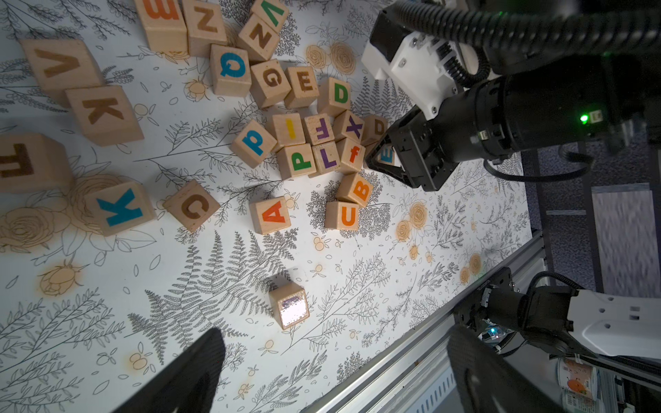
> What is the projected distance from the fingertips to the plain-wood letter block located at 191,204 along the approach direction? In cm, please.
The plain-wood letter block located at 191,204 is 10.5 cm ahead.
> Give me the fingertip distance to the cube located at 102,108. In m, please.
Roughly 0.208 m.
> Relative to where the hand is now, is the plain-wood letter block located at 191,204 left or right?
Left, judging by the image.
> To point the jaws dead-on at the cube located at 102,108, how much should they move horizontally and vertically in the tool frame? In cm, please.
The sideways and vertical offset from the gripper's axis to the cube located at 102,108 is 16.2 cm left and 7.2 cm up.
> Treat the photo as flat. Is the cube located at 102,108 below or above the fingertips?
The cube located at 102,108 appears above the fingertips in the photo.
